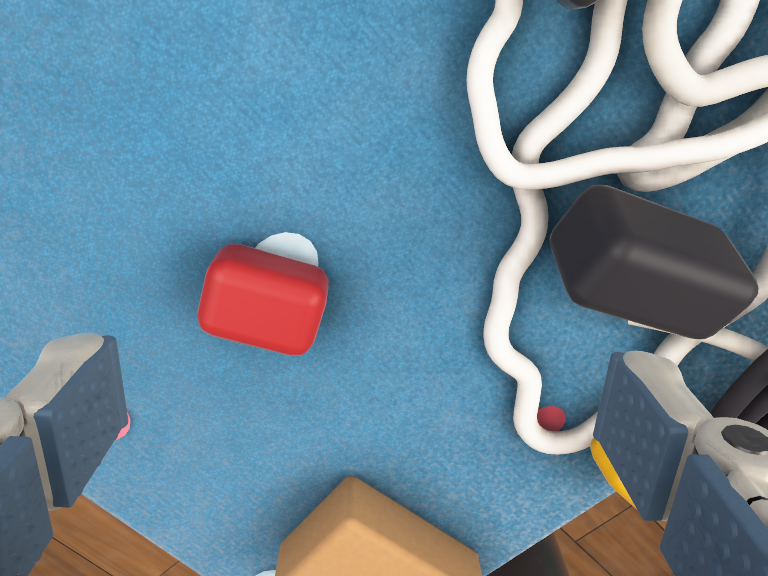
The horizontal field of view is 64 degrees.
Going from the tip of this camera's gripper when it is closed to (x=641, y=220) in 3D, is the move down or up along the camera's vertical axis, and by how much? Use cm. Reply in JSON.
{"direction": "up", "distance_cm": 5.6}

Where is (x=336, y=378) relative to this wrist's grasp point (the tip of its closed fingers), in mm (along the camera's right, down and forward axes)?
(-28, 40, 280)

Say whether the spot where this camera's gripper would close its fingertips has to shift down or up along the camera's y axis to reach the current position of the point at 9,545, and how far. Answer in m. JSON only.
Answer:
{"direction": "down", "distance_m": 0.018}

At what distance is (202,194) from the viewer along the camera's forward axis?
1.196 ft

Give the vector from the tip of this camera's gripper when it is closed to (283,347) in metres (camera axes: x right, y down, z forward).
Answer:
(-0.054, 0.013, 0.219)

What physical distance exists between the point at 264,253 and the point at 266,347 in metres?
0.055

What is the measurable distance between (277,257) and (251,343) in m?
0.053

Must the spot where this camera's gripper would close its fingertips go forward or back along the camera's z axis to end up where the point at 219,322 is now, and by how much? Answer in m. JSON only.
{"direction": "forward", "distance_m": 0.210}

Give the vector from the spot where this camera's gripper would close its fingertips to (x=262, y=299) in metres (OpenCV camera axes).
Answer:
(-0.063, -0.015, 0.205)

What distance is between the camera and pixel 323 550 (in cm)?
41.4

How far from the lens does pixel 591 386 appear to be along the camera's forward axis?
42.6cm

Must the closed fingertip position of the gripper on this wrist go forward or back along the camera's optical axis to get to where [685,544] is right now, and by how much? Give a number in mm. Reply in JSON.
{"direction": "back", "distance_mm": 35}

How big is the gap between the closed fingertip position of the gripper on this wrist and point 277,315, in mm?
217

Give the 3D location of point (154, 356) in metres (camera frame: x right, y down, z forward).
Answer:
(-0.151, 0.045, 0.408)

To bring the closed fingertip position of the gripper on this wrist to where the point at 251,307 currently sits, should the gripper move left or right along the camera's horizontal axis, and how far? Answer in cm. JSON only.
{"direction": "left", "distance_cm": 7.0}

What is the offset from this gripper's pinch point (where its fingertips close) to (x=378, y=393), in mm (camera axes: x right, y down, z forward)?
(0, 51, 285)

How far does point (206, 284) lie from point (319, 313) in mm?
65

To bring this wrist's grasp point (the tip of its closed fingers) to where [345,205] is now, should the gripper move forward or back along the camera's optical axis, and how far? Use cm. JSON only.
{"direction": "forward", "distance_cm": 23.1}

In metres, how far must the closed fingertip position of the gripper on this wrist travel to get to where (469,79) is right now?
0.232

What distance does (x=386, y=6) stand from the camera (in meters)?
0.326
